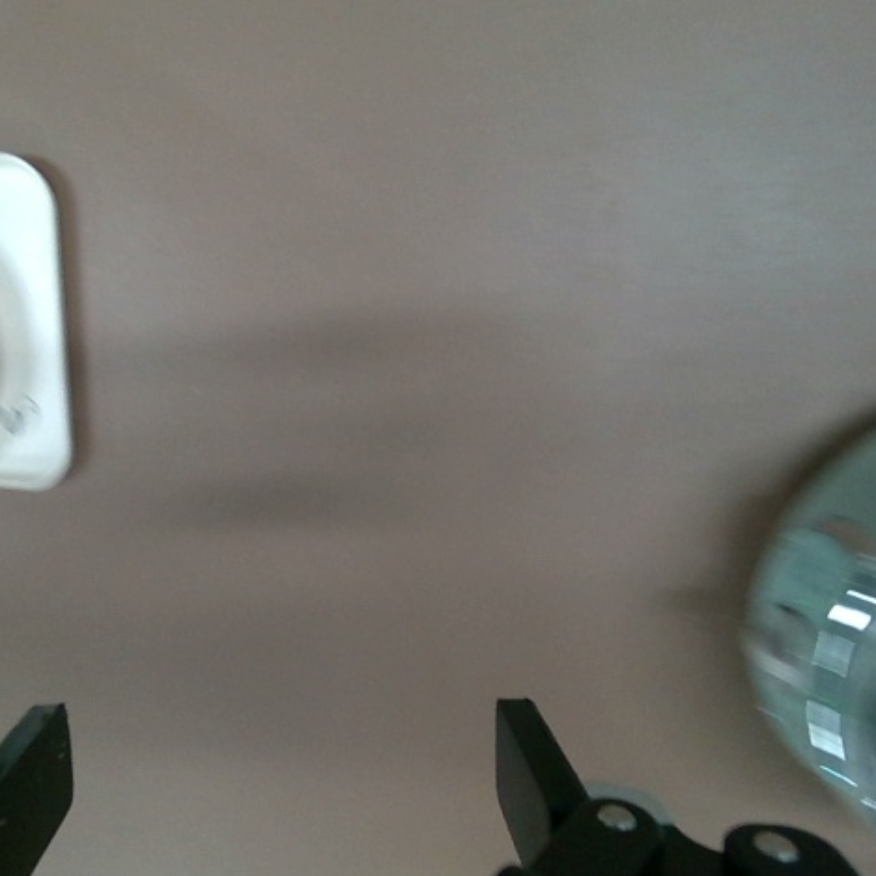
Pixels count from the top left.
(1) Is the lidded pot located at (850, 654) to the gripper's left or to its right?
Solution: right
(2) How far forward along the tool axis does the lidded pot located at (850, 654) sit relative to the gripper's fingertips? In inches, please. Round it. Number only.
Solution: 5
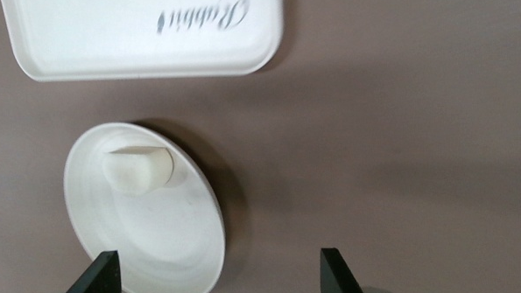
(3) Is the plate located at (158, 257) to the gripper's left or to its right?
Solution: left
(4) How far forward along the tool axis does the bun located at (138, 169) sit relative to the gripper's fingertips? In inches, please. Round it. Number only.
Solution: 5
